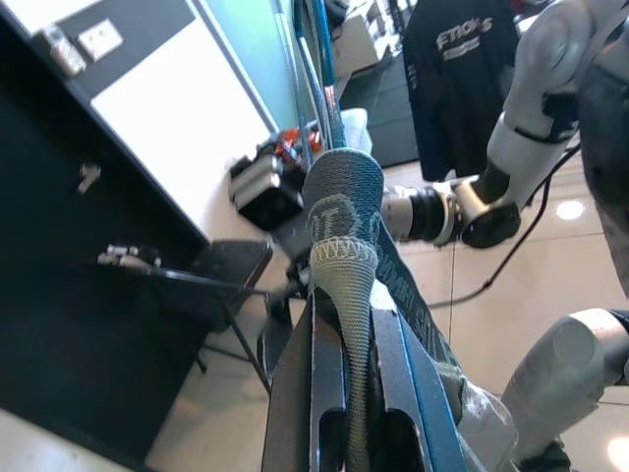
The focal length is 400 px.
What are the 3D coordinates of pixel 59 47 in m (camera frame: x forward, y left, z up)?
(1.125, 0.720, 0.523)

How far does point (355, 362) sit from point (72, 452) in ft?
4.045

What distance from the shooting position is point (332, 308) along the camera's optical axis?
3.37 inches

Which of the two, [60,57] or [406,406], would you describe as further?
[60,57]

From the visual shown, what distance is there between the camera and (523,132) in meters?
0.370

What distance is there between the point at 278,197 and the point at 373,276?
7.84 inches

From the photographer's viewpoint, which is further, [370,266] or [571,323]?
[571,323]

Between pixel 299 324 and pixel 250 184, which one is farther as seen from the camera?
pixel 250 184

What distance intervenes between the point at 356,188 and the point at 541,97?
319 mm

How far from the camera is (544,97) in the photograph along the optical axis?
33.6 cm

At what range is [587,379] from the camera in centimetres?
42.3

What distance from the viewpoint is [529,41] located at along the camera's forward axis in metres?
0.320

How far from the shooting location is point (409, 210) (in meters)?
0.441

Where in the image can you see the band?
[342, 211]

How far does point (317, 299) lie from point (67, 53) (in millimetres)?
1372

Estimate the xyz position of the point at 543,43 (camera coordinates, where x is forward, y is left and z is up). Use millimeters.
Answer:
(308, -177, 147)

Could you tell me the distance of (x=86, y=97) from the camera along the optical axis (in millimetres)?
1173

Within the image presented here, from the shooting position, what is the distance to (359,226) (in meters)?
0.090
